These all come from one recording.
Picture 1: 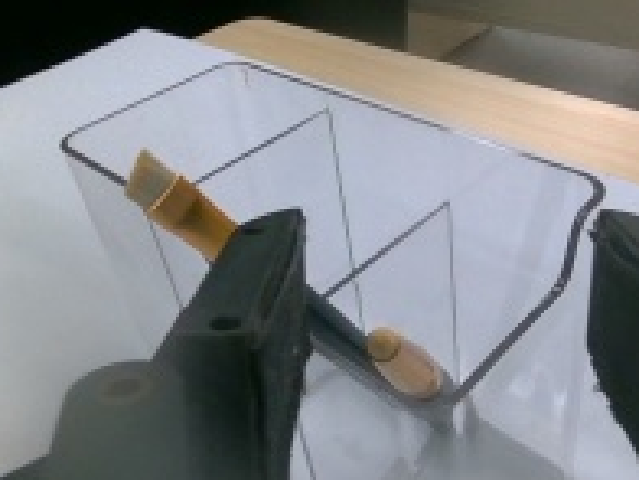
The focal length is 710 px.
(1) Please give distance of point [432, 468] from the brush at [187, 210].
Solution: About 6.8 cm.
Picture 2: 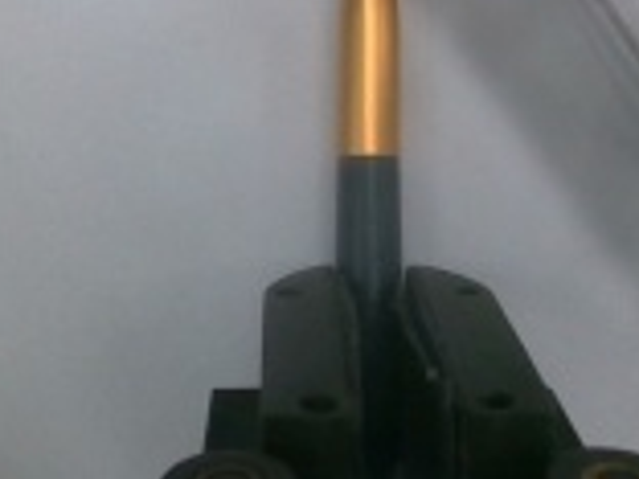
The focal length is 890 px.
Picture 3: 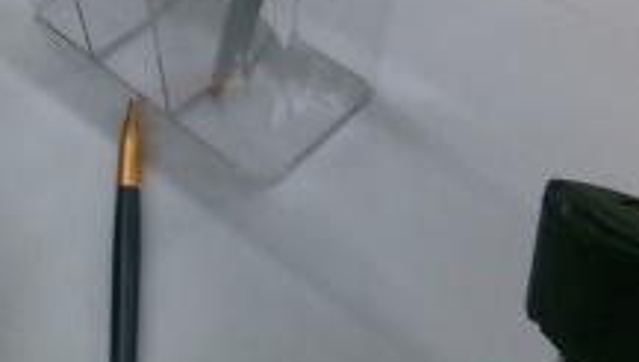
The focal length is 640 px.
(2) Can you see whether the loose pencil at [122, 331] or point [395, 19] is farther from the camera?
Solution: Point [395, 19].
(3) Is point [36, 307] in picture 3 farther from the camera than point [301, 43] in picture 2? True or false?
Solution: True.
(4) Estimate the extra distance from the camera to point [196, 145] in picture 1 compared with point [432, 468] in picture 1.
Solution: About 8.4 cm.
